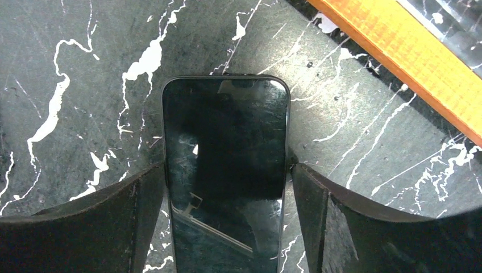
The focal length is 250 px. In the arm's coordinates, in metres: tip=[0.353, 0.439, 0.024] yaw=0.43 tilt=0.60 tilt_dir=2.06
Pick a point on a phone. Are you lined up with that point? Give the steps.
Phone: at (226, 111)
Spot straight below the gripper: (228, 168)
Error right in the image ≈ 0.000 m
Error up in the image ≈ 0.035 m
Image right, in the arm's axes = (cos(yaw), sin(yaw)) = (cos(0.43), sin(0.43)) = (0.909, 0.417)
Image up, in the arm's axes = (-sin(yaw), cos(yaw)) = (-0.417, 0.909)
Move = error right * image right + error up * image up = 0.000 * (0.909, 0.417) + 0.035 * (-0.417, 0.909) = (-0.015, 0.032) m
Target = tip + move = (0.353, 0.439) + (-0.015, 0.032) = (0.338, 0.471) m
Distance to move = sqrt((-0.015)^2 + 0.032^2) = 0.035 m
Lined up (within 0.02 m)? 0.035 >= 0.02, so no
